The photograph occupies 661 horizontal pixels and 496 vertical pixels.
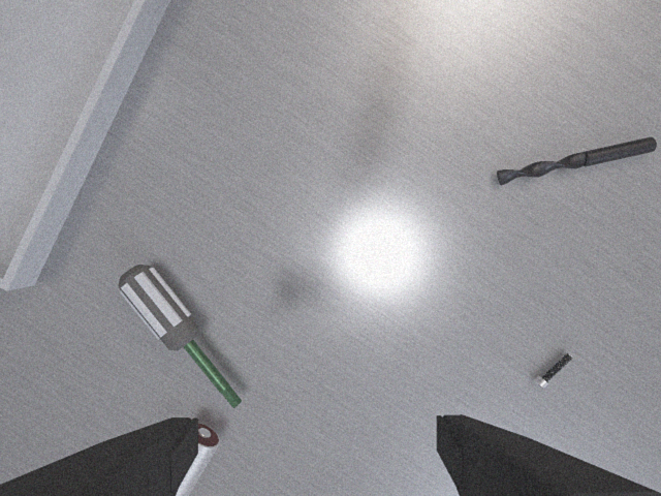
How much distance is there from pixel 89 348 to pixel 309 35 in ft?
0.62

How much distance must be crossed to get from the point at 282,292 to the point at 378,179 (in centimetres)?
7.4

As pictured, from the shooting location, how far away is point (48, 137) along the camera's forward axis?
0.22 metres

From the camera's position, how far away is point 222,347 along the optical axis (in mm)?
225

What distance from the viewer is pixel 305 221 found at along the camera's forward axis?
221 mm

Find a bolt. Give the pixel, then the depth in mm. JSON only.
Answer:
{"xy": [553, 371], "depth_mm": 219}

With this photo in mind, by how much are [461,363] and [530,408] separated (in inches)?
1.65

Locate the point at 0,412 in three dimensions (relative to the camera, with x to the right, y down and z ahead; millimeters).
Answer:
(-169, 84, 228)

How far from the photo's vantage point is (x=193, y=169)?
22.1 cm

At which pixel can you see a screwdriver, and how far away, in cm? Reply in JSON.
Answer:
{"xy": [169, 320], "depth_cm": 20.7}

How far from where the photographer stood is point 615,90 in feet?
0.71

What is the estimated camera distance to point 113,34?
0.21m

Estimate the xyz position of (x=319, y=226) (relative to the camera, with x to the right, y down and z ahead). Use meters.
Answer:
(-0.005, -0.010, 0.221)

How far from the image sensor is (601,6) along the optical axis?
8.42 inches

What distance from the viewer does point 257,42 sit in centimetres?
21.7

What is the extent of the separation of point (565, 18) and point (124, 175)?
0.23m
